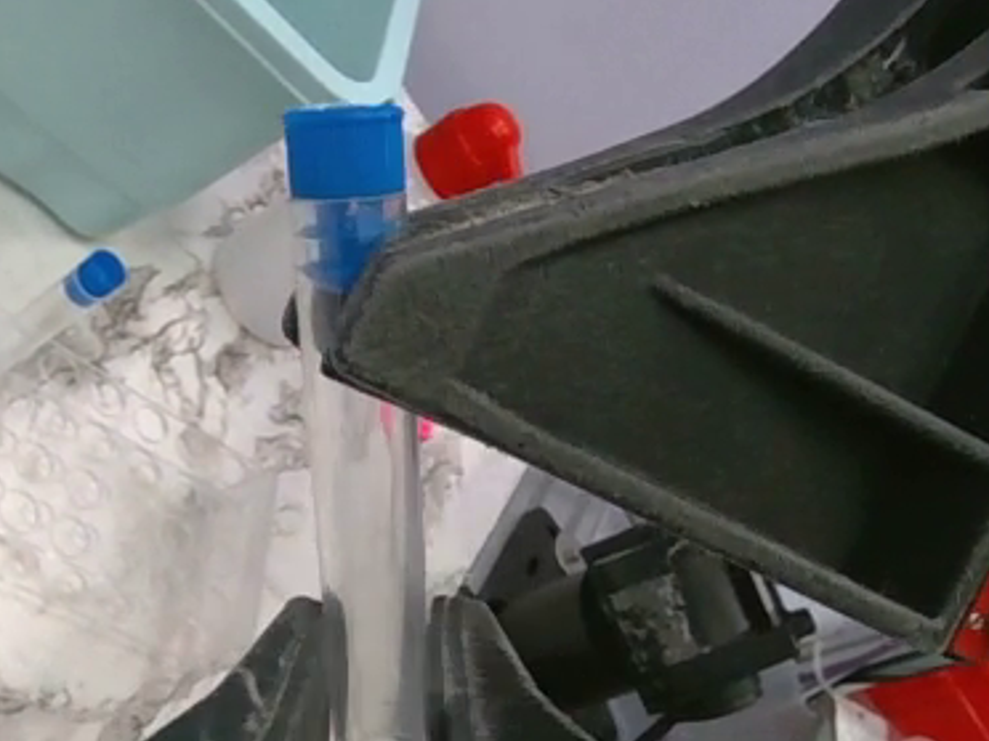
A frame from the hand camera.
**How wide does the blue cap at 344,139 measure, in mm? Tell me briefly.**
About 12 mm.

**how far away is the blue cap at 344,139 from the camera in this shot
I need it in mm. Tell me briefly.**
Estimated at 119 mm.

